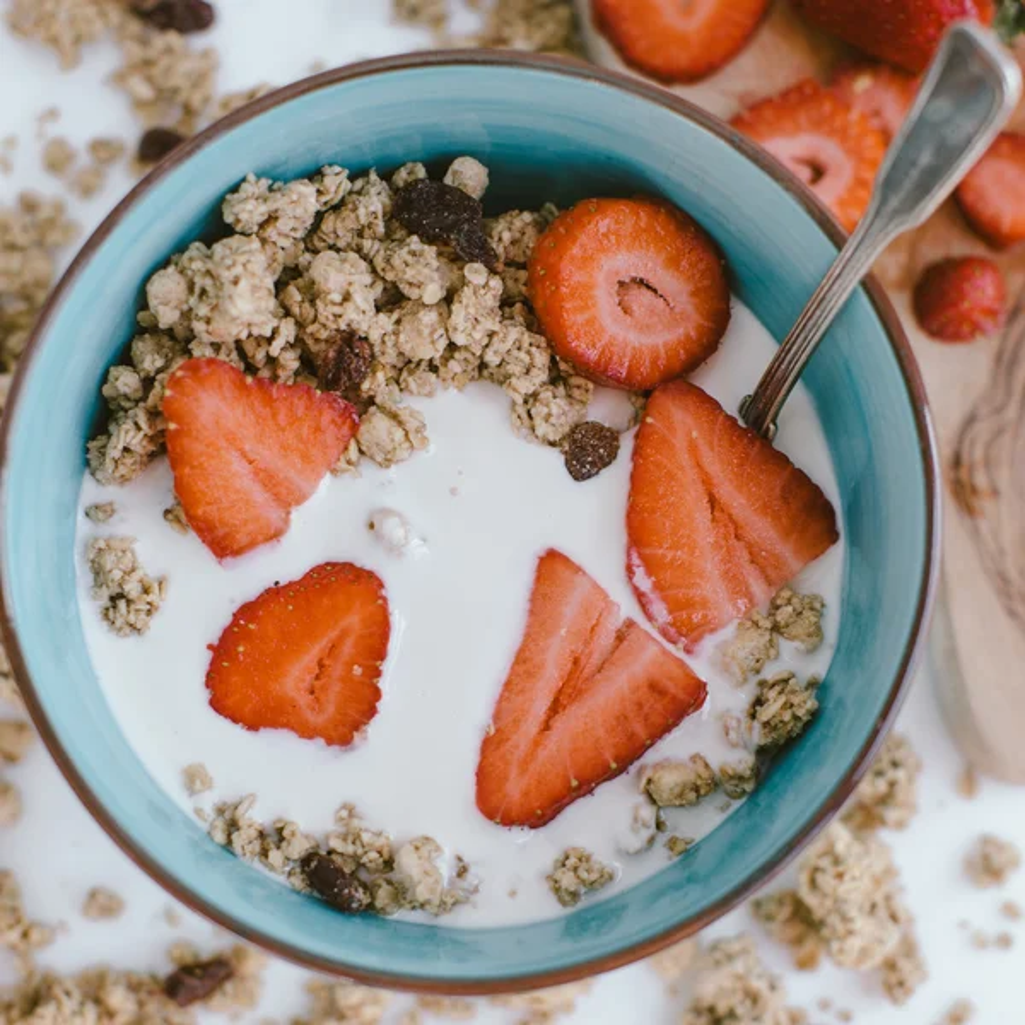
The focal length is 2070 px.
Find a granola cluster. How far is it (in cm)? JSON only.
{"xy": [342, 304], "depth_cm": 32.0}
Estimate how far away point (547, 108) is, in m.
0.321
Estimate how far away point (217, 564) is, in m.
0.331
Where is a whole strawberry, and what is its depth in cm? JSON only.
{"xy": [960, 299], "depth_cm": 36.0}
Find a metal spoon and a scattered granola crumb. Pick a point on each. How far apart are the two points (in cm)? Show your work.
Metal spoon: at (904, 190), depth ≈ 29.4 cm
Scattered granola crumb: at (848, 911), depth ≈ 36.1 cm
Offset across the image ≈ 11.6 cm
Depth offset = 36.1 - 29.4 = 6.7 cm
Straight-line distance = √(offset across the image² + depth offset²) = √(11.6² + 6.7²) = 13.4 cm
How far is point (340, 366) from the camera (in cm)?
32.3
